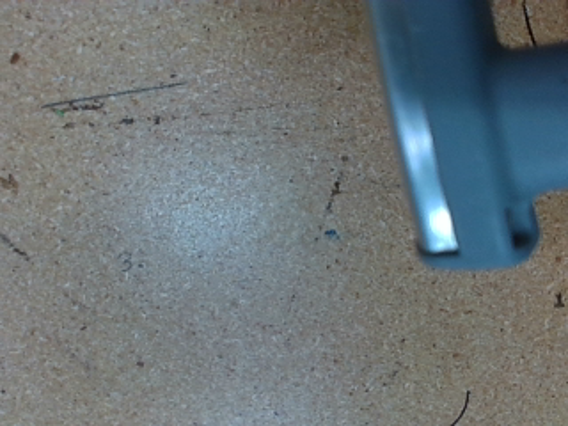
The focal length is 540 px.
(1) I want the one farther from the camera, the spot at pixel [29, 105] or the spot at pixel [533, 352].
Solution: The spot at pixel [533, 352]
(2) Now find how far the spot at pixel [71, 258] is from the spot at pixel [471, 371]. Use centimetres. No need to be exact.
Solution: 20 centimeters
(3) What's the spatial distance between the spot at pixel [533, 352] and the spot at pixel [29, 105] in centimetres? No need to be exact.
Solution: 26 centimeters
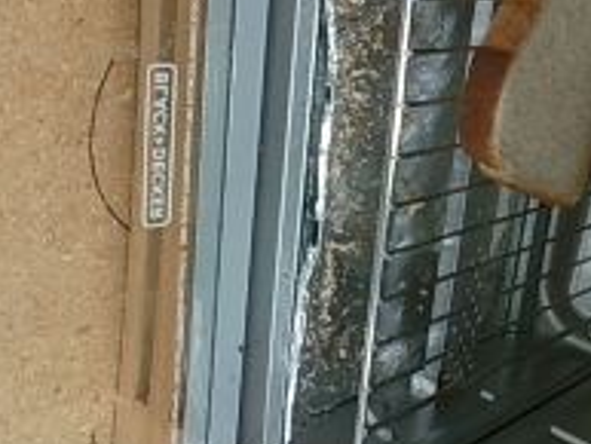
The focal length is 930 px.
(4) I want the one farther from the camera, the spot at pixel [485, 344] or the spot at pixel [237, 329].
Solution: The spot at pixel [485, 344]
(5) Now find how far the spot at pixel [22, 139] is from the spot at pixel [222, 365]. Use centimetres. No need to be exact.
Solution: 12 centimeters
(6) What's the spatial distance between the spot at pixel [571, 301] and the spot at pixel [120, 19] in centimetres? No need to be exact.
Solution: 30 centimeters
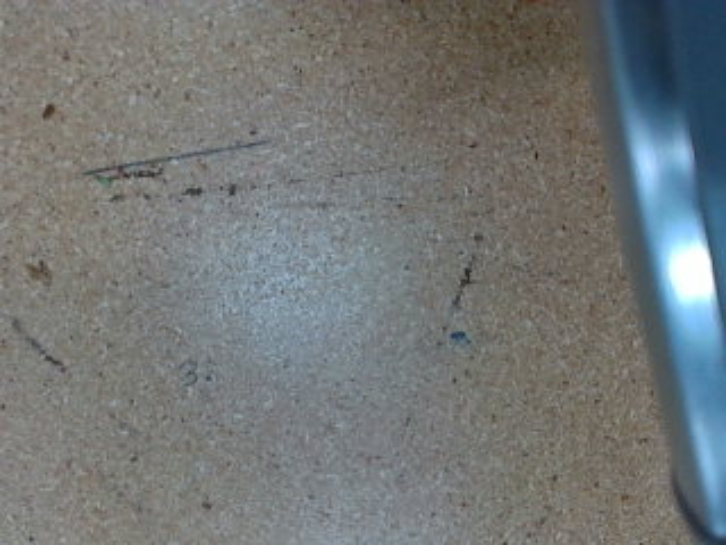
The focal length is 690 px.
(7) Now find how far the spot at pixel [76, 153] is from the spot at pixel [504, 89]. Use centimetres. No need to be exact.
Solution: 14 centimeters
(8) What's the spatial distance between the spot at pixel [78, 55] and the spot at pixel [602, 309] in centimetres? No need to be exact.
Solution: 19 centimeters
